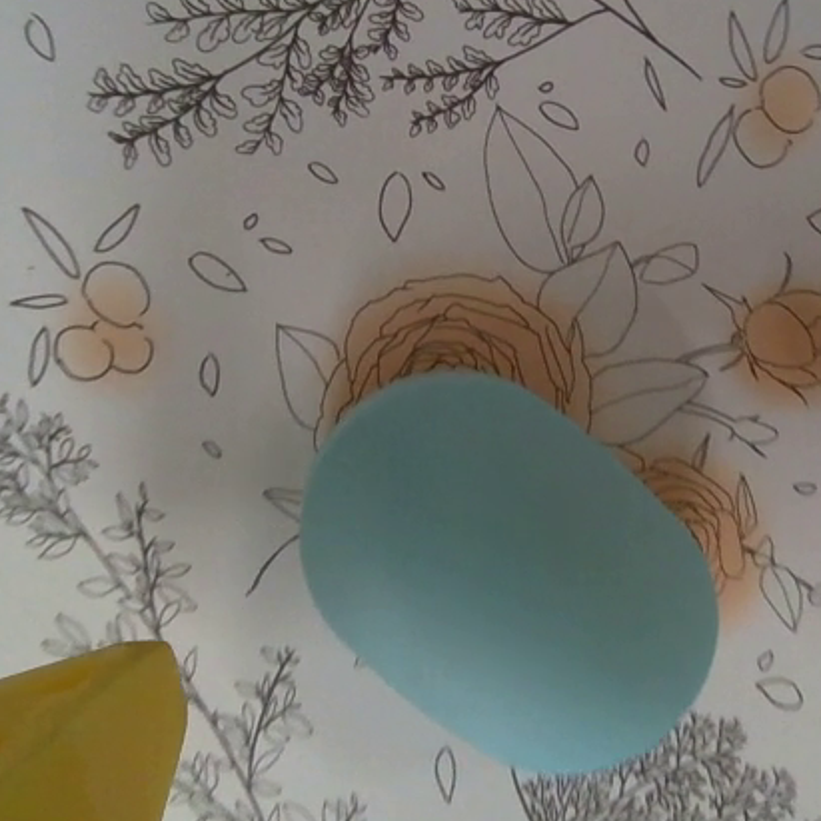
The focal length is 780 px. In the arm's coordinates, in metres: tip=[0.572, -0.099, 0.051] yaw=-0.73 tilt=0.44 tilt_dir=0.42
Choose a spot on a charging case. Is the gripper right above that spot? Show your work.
Charging case: pixel (510, 576)
Spot straight below the gripper: (505, 671)
Gap right in the image ≈ 0.001 m
Gap up in the image ≈ 0.013 m
Image right, in the arm's axes = (cos(yaw), sin(yaw)) = (cos(-0.73), sin(-0.73)) = (0.745, -0.667)
Image up, in the arm's axes = (-sin(yaw), cos(yaw)) = (0.667, 0.745)
Move = gap right * image right + gap up * image up = 0.001 * (0.745, -0.667) + 0.013 * (0.667, 0.745) = (0.009, 0.009) m
Goal = tip + move = (0.572, -0.099) + (0.009, 0.009) = (0.581, -0.090) m
Length of the move = sqrt(0.009^2 + 0.009^2) = 0.013 m
Lined up (within 0.02 m)? 0.013 < 0.02, so yes
